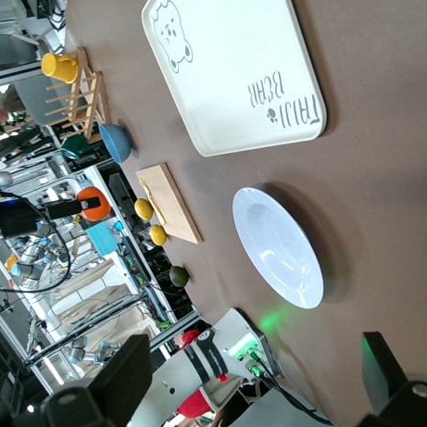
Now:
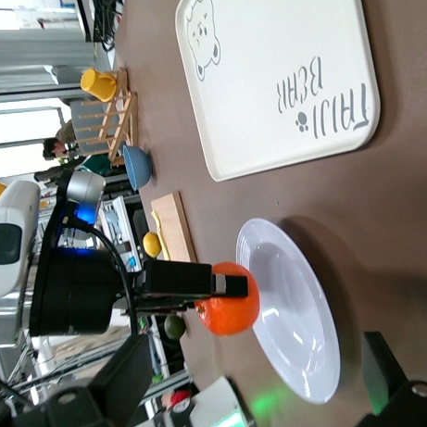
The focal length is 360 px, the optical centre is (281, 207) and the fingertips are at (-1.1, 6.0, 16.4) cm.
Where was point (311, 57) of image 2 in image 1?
[273, 71]
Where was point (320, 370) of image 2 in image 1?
[310, 286]
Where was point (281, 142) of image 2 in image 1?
[256, 128]
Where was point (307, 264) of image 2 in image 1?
[291, 217]
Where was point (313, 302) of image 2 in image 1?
[298, 242]
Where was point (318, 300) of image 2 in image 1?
[302, 240]
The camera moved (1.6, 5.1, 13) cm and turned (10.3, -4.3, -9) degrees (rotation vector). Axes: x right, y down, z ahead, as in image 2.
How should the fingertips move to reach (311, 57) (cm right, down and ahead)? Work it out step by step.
Match in image 1: (273, 71)
Lens distortion: small
Without the rotation = (273, 71) rotated by (-10.3, 4.3, 9) degrees = (315, 143)
Parallax in y = 143 - 57 = 86 px
Pixels from centre = 143 - 207 = -64 px
Depth = (focal length · move down - pixels from centre · move ahead) / parallax = (360 · 5.1 - (-64) · 13) / 86 = (1836 - (-832)) / 86 = 2668 / 86 = 31.0 cm
Right of the camera = (x - centre x) · depth / focal length = (311 - 281) · 31.0 / 360 = 2.6 cm
Down from the camera = (y - centre y) · depth / focal length = (57 - 207) · 31.0 / 360 = -12.9 cm
From the fingertips = (right, down, depth) - fingertips = (2.6, -12.9, 31.0) - (-1.1, 6.0, 16.4) = (3.7, -18.9, 14.6) cm
Between the fingers? no
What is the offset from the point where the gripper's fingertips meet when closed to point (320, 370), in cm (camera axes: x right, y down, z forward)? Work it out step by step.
Match in image 1: (310, 286)
Lens distortion: small
Without the rotation = (310, 286) rotated by (-10.3, 4.3, 9) degrees = (321, 364)
Parallax in y = 364 - 370 = -6 px, too small to triangulate
Estimated depth ≈ 39.0 cm
Right of the camera ≈ 4.2 cm
Down from the camera ≈ 17.9 cm
From the fingertips = (right, down, depth) - fingertips = (4.2, 17.9, 39.0) - (-1.1, 6.0, 16.4) = (5.3, 11.9, 22.6) cm
Between the fingers? no
